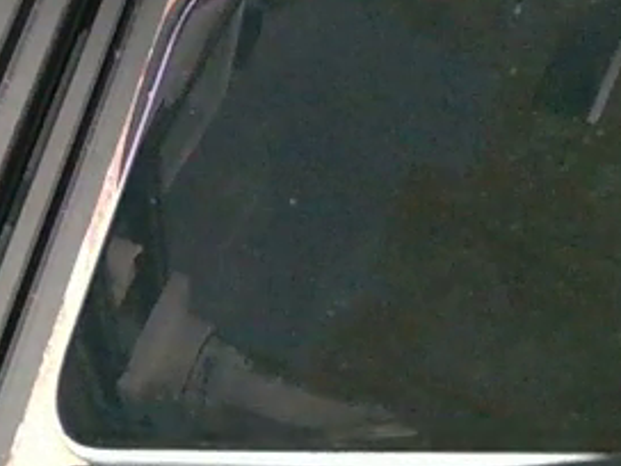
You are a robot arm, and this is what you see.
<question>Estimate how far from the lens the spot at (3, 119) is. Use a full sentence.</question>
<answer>The camera is separated from the spot at (3, 119) by 32.3 centimetres.</answer>
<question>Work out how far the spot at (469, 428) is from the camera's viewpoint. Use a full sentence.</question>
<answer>Judging by eye, the spot at (469, 428) is 6.4 centimetres from the camera.</answer>
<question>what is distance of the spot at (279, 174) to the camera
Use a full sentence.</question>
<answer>In camera coordinates, the spot at (279, 174) has a depth of 9.1 centimetres.</answer>
